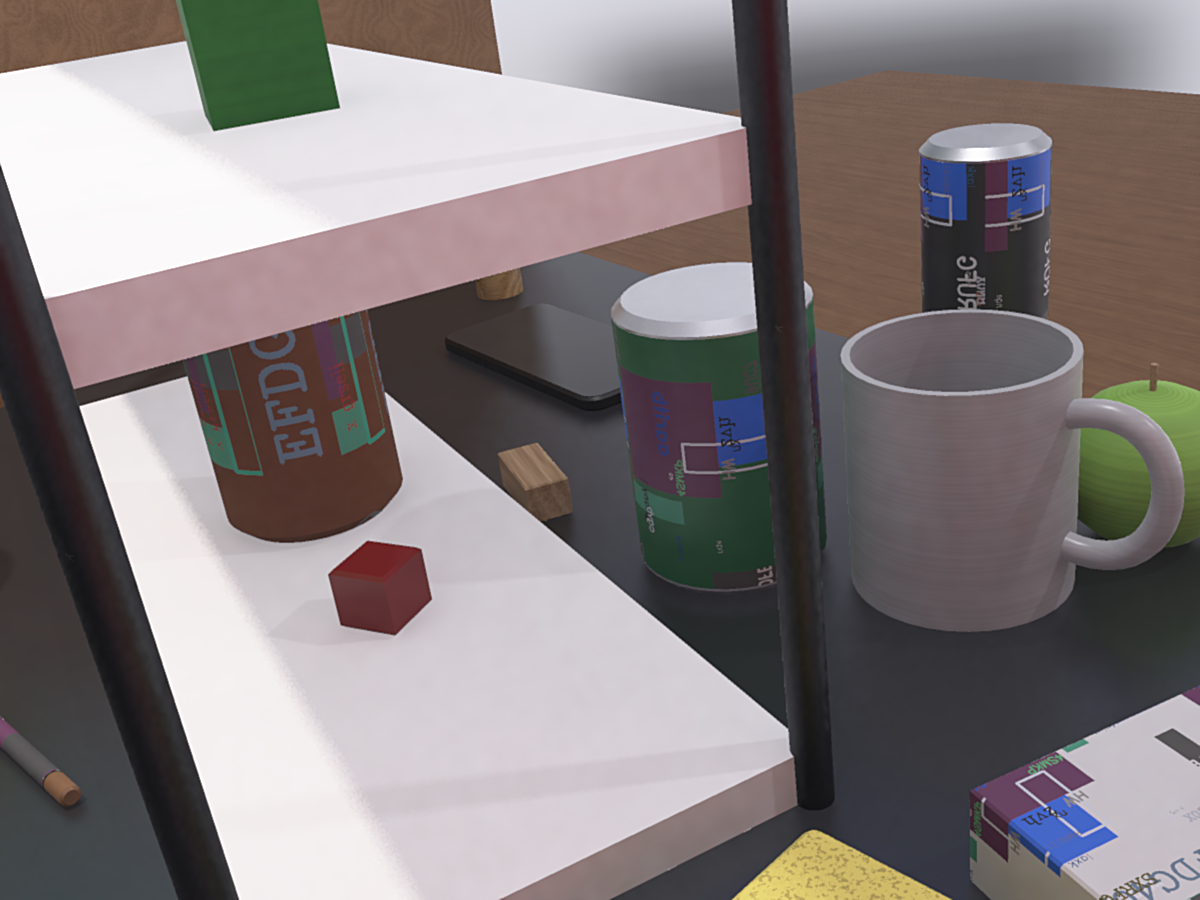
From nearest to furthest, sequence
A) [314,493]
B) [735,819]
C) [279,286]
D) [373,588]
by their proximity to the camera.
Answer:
[279,286], [735,819], [373,588], [314,493]

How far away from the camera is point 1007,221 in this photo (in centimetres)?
51.4

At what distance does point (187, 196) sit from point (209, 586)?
0.785 feet

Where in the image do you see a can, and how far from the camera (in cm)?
(702,427), 44.7 cm

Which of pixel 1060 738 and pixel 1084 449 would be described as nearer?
pixel 1060 738

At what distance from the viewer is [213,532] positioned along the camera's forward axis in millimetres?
544

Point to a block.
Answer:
(380, 587)

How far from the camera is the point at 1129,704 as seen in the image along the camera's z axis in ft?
1.29

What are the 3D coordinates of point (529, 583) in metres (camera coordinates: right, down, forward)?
(-0.026, 0.050, 0.472)

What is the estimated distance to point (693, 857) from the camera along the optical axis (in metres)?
0.36

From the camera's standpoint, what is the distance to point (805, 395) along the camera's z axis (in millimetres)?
315

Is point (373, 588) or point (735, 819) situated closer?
point (735, 819)

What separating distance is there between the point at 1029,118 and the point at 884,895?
207.39 inches

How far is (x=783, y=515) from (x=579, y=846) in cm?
10.5

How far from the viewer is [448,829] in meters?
0.35

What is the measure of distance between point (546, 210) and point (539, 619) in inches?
8.22

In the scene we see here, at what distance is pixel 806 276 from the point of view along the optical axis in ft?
11.89

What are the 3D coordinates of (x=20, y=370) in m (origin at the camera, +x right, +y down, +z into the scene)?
(-0.103, -0.014, 0.226)

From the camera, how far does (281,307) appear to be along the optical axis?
25.1 centimetres
